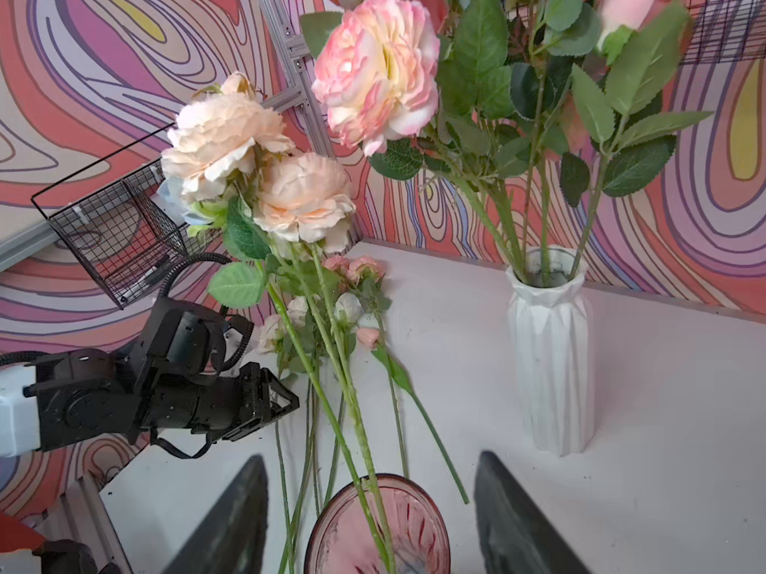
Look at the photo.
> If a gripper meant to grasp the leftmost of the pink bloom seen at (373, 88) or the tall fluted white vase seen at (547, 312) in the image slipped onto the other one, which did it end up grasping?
the tall fluted white vase
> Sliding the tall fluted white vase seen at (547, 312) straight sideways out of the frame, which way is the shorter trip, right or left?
right
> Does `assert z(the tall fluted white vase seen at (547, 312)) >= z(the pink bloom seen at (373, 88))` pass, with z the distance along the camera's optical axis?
yes
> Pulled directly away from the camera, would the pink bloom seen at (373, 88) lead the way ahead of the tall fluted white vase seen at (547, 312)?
no
